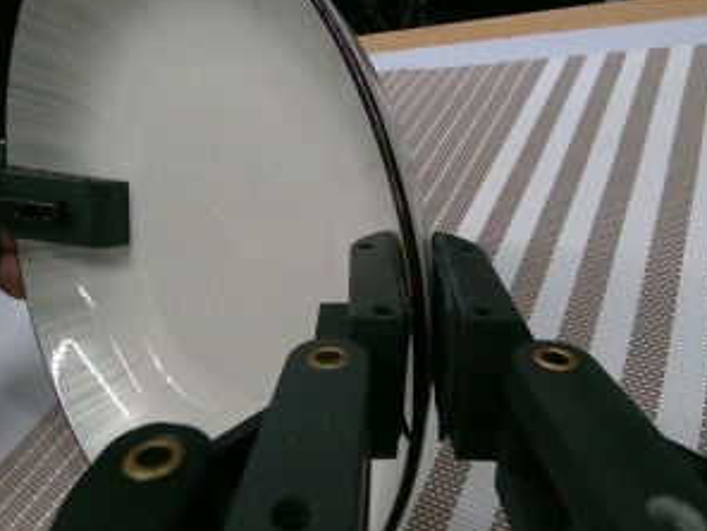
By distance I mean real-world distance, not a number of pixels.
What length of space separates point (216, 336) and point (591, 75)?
253 mm

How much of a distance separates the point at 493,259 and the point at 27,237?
174 mm

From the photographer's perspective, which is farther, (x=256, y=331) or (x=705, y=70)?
(x=705, y=70)

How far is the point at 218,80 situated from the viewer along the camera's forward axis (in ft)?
0.48

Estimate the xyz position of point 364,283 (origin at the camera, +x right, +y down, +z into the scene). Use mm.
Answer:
(2, 3, 86)

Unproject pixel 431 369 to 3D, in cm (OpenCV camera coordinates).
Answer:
(1.3, 1.8, 8.8)

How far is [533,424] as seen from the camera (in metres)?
0.06

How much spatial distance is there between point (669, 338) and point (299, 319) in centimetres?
11.8

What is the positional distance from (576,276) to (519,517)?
0.14 metres

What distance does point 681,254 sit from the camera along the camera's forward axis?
0.604 ft

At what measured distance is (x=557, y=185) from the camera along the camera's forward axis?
0.23 metres

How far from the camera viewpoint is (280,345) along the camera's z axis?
15.2cm

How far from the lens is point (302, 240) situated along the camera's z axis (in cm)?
14.1

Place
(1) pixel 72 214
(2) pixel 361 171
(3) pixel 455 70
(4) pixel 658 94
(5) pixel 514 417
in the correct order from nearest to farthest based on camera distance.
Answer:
1. (5) pixel 514 417
2. (2) pixel 361 171
3. (1) pixel 72 214
4. (4) pixel 658 94
5. (3) pixel 455 70

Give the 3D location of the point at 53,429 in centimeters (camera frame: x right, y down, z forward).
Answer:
(-13.3, 7.3, 23.3)

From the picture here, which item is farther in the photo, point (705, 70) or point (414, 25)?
point (414, 25)

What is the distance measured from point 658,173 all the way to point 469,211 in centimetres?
8.1

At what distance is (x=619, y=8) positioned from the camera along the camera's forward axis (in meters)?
0.37

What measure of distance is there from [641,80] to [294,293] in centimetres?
23.7

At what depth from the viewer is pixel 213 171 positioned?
0.538 feet

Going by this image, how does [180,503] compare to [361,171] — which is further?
[361,171]

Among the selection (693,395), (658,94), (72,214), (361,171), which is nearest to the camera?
(361,171)

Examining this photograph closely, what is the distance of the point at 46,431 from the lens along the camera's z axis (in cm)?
23.3
